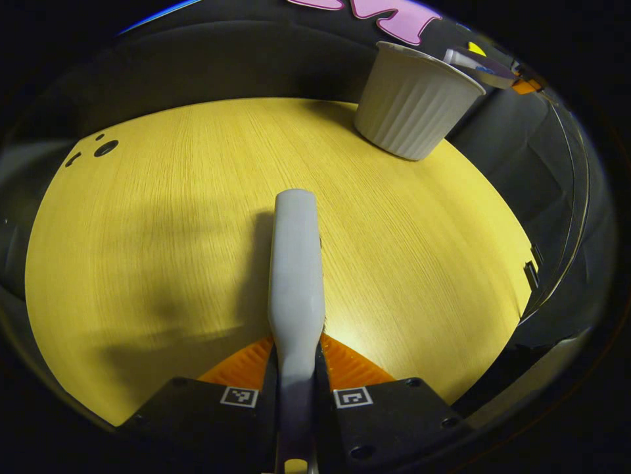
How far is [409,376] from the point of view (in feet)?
0.525

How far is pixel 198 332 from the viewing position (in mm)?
138

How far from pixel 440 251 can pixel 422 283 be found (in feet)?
0.242

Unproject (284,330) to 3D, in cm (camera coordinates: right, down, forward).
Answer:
(-1.6, 5.8, 10.3)

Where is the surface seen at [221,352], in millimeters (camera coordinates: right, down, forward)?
(-74, 107, 134)

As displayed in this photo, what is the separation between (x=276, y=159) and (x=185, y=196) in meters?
0.129

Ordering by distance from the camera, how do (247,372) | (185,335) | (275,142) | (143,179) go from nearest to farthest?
1. (247,372)
2. (185,335)
3. (143,179)
4. (275,142)

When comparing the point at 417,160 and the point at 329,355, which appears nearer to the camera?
the point at 329,355

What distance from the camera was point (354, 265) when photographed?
0.687 ft

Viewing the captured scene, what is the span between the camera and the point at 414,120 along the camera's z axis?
273 millimetres

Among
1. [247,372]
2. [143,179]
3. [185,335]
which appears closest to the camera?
[247,372]

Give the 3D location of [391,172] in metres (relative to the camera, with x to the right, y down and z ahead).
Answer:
(0.127, -0.119, 0.317)

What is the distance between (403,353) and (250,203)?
242 mm

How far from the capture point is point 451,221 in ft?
0.998

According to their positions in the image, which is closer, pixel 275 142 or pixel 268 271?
pixel 268 271

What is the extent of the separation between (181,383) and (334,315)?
143mm

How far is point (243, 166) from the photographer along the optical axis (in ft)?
0.780

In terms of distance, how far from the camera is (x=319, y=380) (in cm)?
8.3

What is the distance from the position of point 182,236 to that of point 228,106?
329mm

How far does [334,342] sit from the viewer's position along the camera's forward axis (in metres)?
0.125

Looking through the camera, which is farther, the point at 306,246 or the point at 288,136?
the point at 288,136

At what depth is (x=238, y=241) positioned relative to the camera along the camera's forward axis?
19.0 cm

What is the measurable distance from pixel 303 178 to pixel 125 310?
25.9cm
